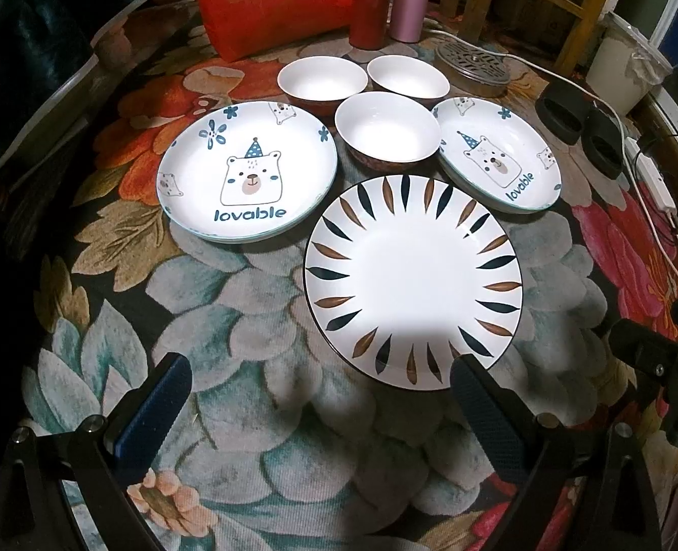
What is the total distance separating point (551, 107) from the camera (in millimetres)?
394

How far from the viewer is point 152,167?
31.6 centimetres

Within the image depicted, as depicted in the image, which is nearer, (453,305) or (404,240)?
(453,305)

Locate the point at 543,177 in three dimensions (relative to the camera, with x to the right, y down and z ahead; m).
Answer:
(0.268, -0.125, 0.327)

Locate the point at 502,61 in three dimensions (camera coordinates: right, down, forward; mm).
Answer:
(355, -448, 477)

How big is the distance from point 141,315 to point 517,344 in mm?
363

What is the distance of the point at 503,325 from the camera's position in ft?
0.815

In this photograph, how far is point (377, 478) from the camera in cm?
21.7

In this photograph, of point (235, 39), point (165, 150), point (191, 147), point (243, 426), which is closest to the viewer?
point (243, 426)

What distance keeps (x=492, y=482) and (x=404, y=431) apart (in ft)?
0.355

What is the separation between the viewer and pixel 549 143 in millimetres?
382

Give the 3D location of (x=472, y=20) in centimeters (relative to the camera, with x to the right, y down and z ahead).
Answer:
(27.8, -50.6, 42.3)

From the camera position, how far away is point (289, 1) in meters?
0.333

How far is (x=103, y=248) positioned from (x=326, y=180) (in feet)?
0.838

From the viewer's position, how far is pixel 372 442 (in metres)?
0.228

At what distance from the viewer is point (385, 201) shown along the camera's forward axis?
0.296 m

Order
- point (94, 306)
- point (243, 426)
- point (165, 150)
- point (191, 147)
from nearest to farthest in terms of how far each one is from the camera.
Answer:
1. point (243, 426)
2. point (94, 306)
3. point (191, 147)
4. point (165, 150)

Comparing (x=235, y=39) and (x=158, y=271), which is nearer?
(x=158, y=271)

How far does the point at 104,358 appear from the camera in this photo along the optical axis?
9.10 inches

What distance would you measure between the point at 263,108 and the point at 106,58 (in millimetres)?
389

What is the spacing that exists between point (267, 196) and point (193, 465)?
0.861ft

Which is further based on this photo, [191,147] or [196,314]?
[191,147]

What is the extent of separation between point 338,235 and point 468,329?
14.5 cm
